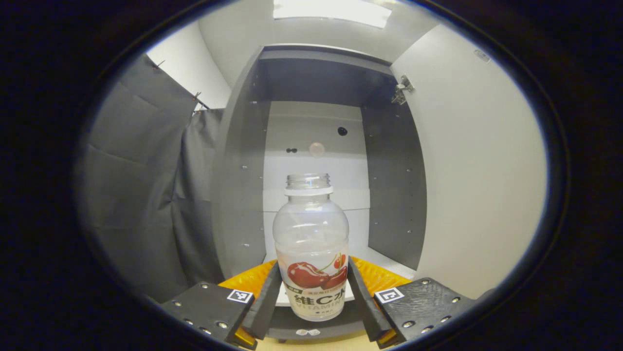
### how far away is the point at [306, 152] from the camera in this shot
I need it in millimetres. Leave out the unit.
502

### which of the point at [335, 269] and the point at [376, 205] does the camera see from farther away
point at [376, 205]

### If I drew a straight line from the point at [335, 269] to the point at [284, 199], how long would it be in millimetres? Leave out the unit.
374

